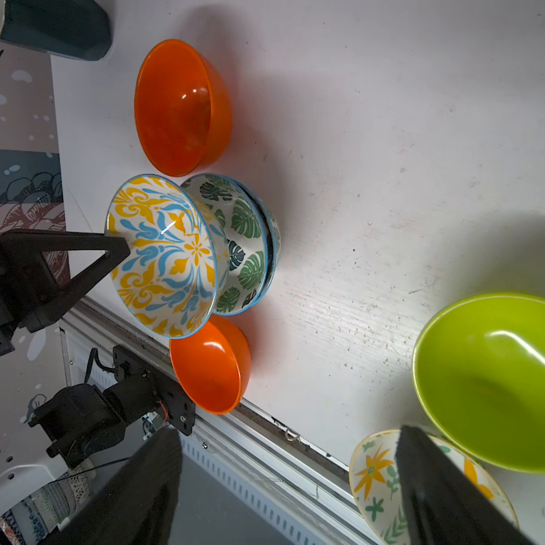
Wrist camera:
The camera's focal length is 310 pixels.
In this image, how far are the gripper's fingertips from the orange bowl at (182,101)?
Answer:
13.0 inches.
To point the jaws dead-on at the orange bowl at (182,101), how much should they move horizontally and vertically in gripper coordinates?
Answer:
Left by 4.4 inches, up by 3.7 inches.
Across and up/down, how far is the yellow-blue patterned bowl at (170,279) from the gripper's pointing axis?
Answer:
Left by 4.2 inches, down by 1.7 inches.
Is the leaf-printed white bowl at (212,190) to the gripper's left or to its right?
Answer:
Left.
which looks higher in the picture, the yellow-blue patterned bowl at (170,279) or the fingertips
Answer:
The yellow-blue patterned bowl at (170,279).
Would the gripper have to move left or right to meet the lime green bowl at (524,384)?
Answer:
Right.
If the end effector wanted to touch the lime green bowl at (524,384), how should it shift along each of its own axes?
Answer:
Right by 6.7 inches, down by 3.1 inches, forward by 4.0 inches.
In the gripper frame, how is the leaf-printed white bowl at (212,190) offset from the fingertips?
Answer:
Left by 2.5 inches, up by 1.2 inches, forward by 7.6 inches.
